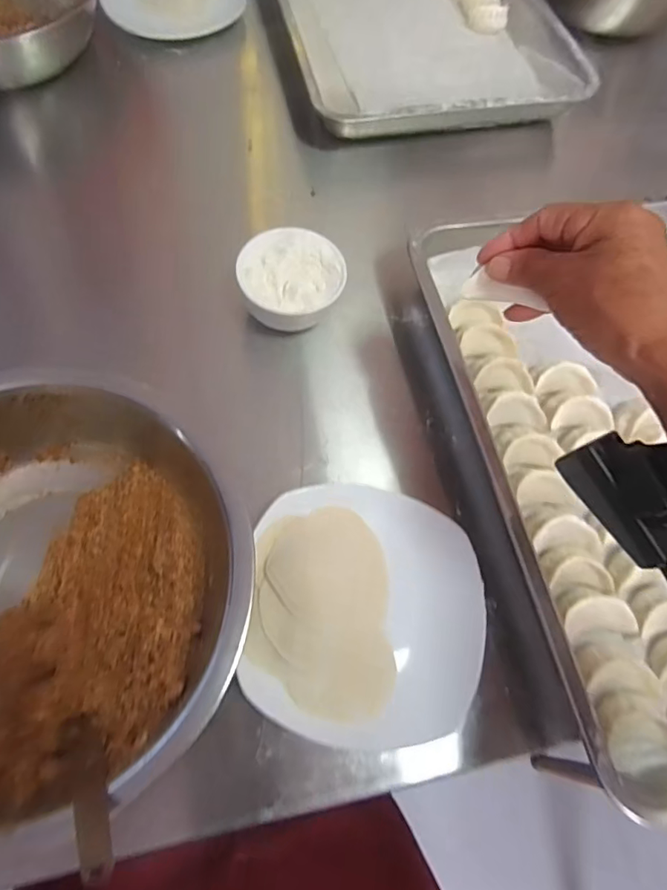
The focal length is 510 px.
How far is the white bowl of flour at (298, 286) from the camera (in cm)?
48.4
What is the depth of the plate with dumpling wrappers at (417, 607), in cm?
38.0
